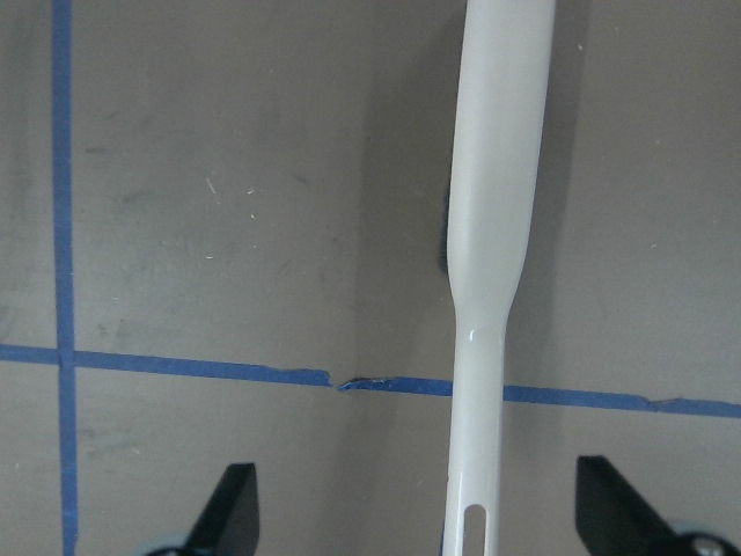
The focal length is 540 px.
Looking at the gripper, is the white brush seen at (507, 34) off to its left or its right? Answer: Right.
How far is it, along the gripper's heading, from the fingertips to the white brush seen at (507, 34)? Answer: 9 centimeters.
